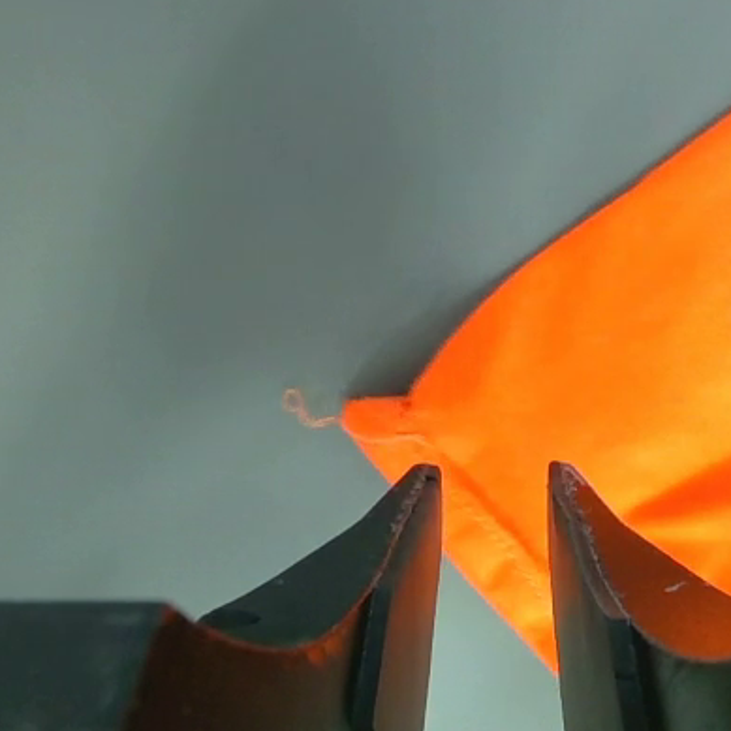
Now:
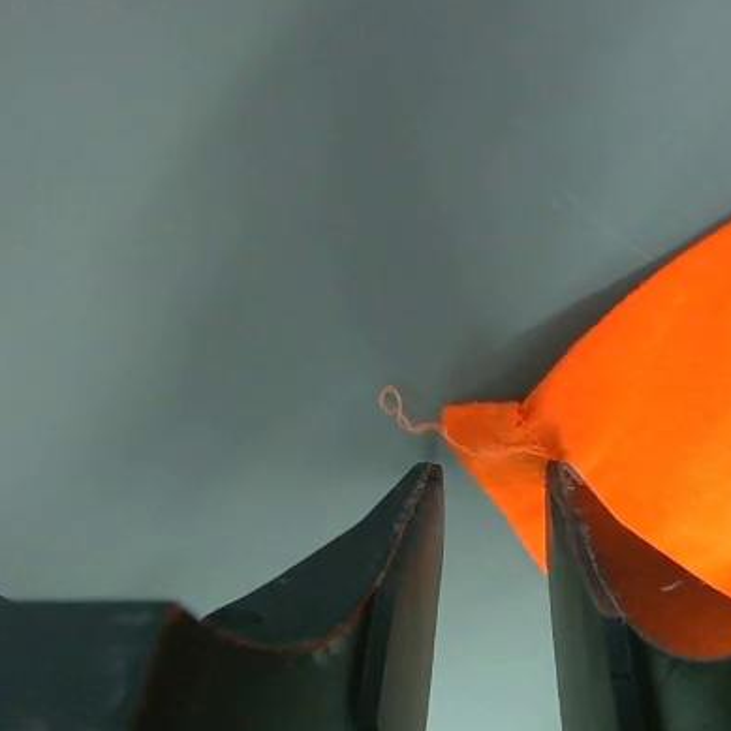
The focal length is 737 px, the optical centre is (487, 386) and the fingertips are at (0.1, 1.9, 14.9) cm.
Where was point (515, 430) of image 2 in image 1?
[402, 420]
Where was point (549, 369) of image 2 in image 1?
[426, 364]
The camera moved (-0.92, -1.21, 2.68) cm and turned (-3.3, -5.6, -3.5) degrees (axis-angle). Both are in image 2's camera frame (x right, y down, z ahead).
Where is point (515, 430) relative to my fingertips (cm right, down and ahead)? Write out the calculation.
In image 1: (402, 420)
Lens distortion: small
With the camera's turn undone = (402, 420) rotated by (3.3, 5.6, 3.5) degrees = (474, 374)
Shift in y = 374 − 430 = -56 px
Pixels from centre = 374 − 386 = -12 px
Depth = (focal length × move down − pixels from centre × move ahead) / shift = (737 × (-1.21) − (-12) × 2.68) / (-56) = (-891.77 − (-32.16)) / (-56) = -859.61 / (-56) = 15.4 cm
Right of the camera = (x − centre x) × depth / focal length = (515 − 487) × 15.4 / 737 = 0.6 cm
Down from the camera = (y − centre y) × depth / focal length = (430 − 386) × 15.4 / 737 = 0.9 cm
From the fingertips = (right, down, depth) − fingertips = (0.6, 0.9, 15.4) − (0.1, 1.9, 14.9) = (0.5, -1.0, 0.5) cm
Is that point where the fingertips would close? maybe
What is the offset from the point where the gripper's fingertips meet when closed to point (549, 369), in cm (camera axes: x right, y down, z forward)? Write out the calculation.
In image 1: (426, 364)
Lens distortion: small
With the camera's turn undone = (426, 364) rotated by (3.3, 5.6, 3.5) degrees = (501, 320)
Shift in y = 320 − 369 = -49 px
Pixels from centre = 320 − 386 = -66 px
Depth = (focal length × move down − pixels from centre × move ahead) / shift = (737 × (-1.21) − (-66) × 2.68) / (-49) = (-891.77 − (-176.88)) / (-49) = -714.89 / (-49) = 14.6 cm
Right of the camera = (x − centre x) × depth / focal length = (549 − 487) × 14.6 / 737 = 1.2 cm
Down from the camera = (y − centre y) × depth / focal length = (369 − 386) × 14.6 / 737 = -0.3 cm
From the fingertips = (right, down, depth) − fingertips = (1.2, -0.3, 14.6) − (0.1, 1.9, 14.9) = (1.1, -2.2, -0.3) cm
Is that point where the fingertips would close? no
